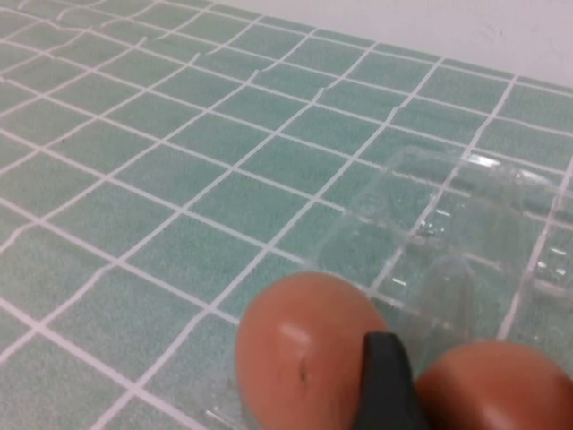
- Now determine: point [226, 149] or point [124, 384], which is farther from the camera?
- Point [226, 149]
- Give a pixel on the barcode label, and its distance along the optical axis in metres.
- This photo doesn't show any barcode label.
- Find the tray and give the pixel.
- [466, 225]
